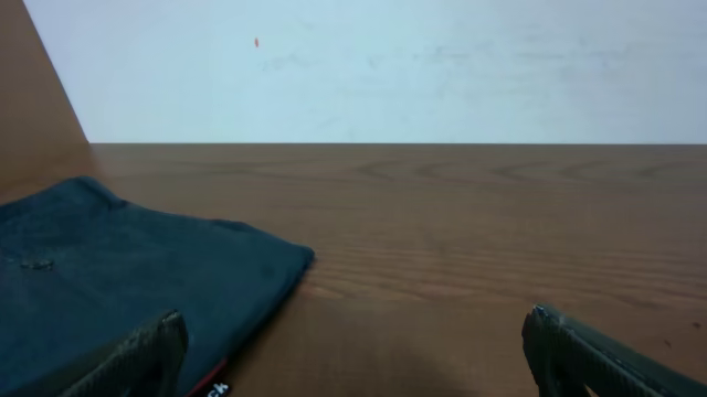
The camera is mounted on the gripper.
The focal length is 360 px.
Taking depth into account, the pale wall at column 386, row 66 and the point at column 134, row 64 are 41.2 centimetres apart.
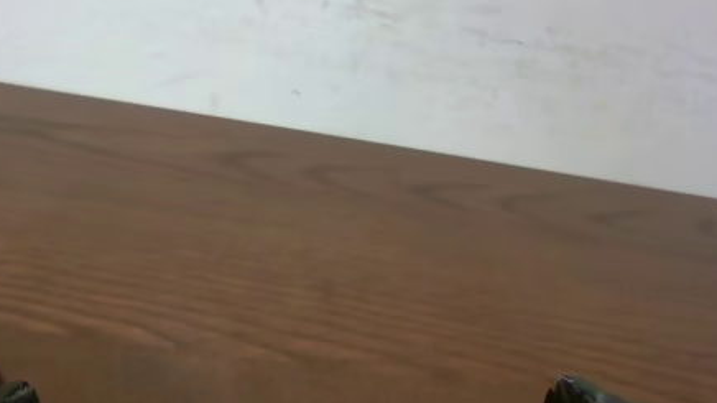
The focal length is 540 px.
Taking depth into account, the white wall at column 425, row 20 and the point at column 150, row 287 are 39.1 centimetres apart.
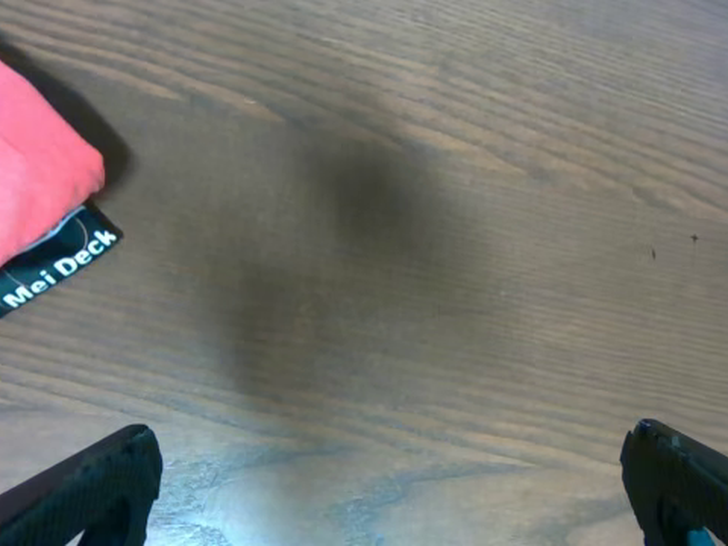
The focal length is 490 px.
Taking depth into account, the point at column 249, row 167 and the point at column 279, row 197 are 2.6 centimetres apart.
